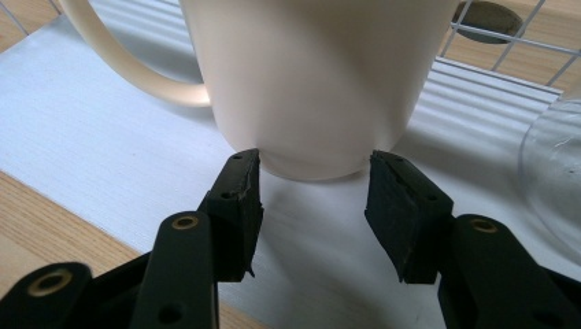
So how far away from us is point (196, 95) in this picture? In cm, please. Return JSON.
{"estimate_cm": 10.6}
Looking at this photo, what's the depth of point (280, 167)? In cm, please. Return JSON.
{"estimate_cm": 10.1}
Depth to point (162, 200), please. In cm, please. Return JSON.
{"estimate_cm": 11.9}
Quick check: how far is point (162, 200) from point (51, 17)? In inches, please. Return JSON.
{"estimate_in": 8.0}
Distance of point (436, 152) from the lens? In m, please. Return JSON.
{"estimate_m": 0.127}
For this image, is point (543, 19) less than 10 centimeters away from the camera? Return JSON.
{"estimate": false}
